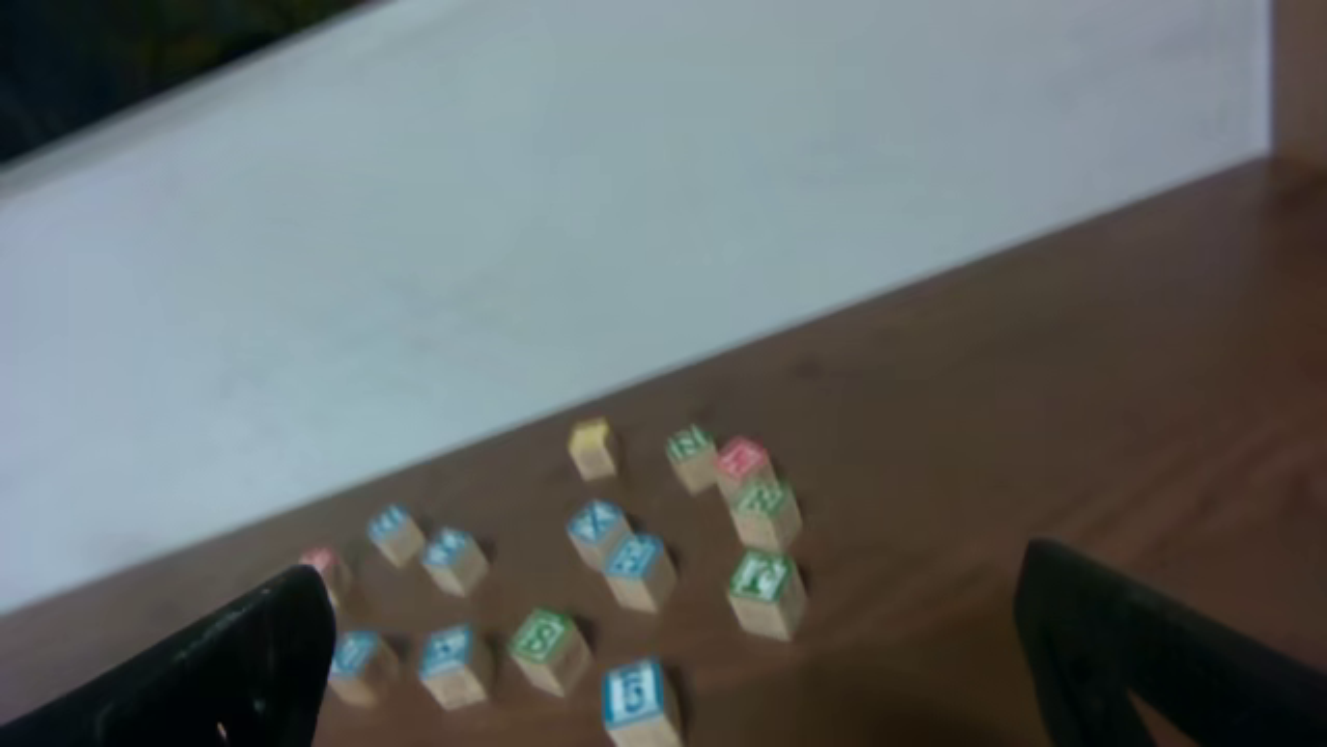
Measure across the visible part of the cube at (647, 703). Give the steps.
Physical span ≈ 3.4 cm
Endpoints: (605, 708), (675, 701)
Span in pixels = √((675 - 605)² + (708 - 701)²) = 70 px
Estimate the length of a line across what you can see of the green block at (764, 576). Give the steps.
Physical span ≈ 2.9 cm
Endpoints: (736, 570), (787, 581)
Span in pixels = √((787 - 736)² + (581 - 570)²) = 52 px
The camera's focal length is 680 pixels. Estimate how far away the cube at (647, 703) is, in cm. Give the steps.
Distance from the camera = focal length × physical span / span in pixels = 680 × 3.4 / 70 = 33.0 cm
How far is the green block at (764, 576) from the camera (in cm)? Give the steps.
Distance from the camera = focal length × physical span / span in pixels = 680 × 2.9 / 52 = 37.9 cm
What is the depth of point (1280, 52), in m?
0.568
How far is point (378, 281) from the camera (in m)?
0.593
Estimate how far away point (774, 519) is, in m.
0.402
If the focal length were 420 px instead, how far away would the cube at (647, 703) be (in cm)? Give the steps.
Distance from the camera = focal length × physical span / span in pixels = 420 × 3.4 / 70 = 20.4 cm
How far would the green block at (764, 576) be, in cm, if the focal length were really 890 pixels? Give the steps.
Distance from the camera = focal length × physical span / span in pixels = 890 × 2.9 / 52 = 49.6 cm
